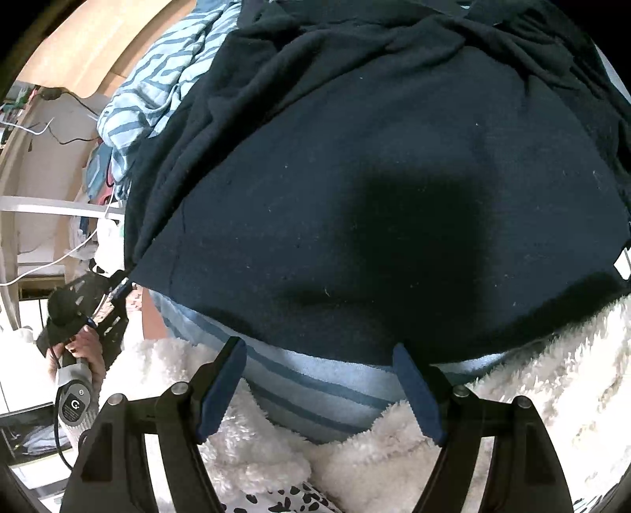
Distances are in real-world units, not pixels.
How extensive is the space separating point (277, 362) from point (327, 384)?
5.2 centimetres

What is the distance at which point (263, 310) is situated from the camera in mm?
193

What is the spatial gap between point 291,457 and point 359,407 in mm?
73

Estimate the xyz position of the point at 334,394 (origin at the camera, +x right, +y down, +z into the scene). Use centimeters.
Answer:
(1.6, 10.5, 19.4)

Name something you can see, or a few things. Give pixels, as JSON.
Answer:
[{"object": "grey handle", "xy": [73, 407]}]

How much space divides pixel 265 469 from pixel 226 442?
0.033 metres

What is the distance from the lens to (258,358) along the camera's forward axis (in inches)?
8.73

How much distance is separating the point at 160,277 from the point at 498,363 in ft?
1.110

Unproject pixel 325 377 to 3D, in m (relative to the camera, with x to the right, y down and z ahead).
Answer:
(0.008, 0.088, 0.196)

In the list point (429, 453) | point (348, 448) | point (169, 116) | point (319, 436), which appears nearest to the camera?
point (429, 453)

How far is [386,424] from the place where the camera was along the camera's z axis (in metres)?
0.159

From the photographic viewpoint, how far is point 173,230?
0.230 metres

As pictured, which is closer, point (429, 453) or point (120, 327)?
point (429, 453)

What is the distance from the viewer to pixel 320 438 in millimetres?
204

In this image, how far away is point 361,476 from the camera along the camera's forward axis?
0.457ft

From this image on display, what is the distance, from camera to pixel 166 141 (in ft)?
0.733

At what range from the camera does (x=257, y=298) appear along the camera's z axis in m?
0.195

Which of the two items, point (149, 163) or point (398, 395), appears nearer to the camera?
point (398, 395)
